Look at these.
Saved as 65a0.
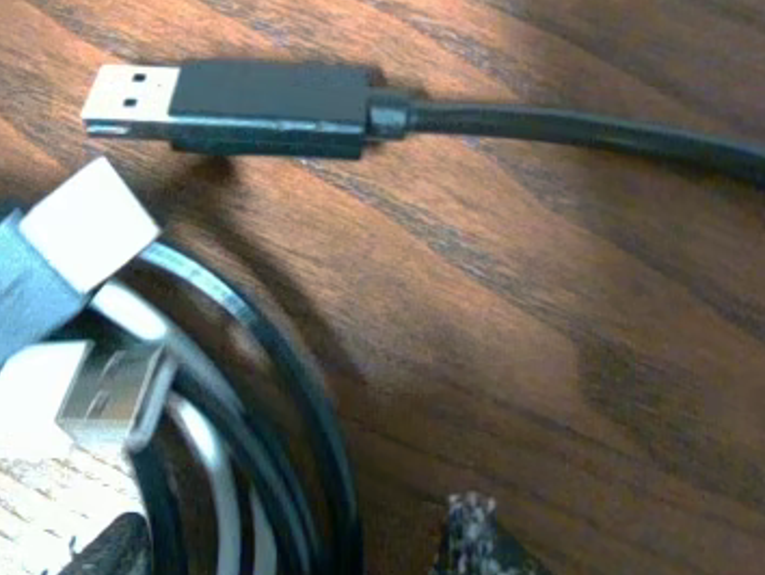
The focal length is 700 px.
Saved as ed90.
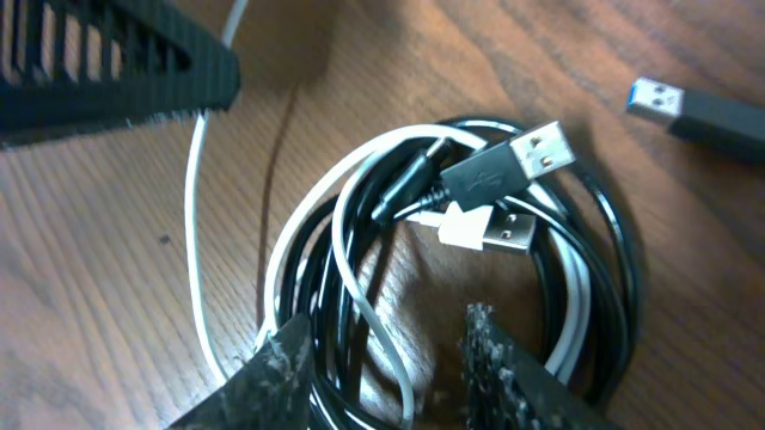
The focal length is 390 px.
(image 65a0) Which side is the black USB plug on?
left

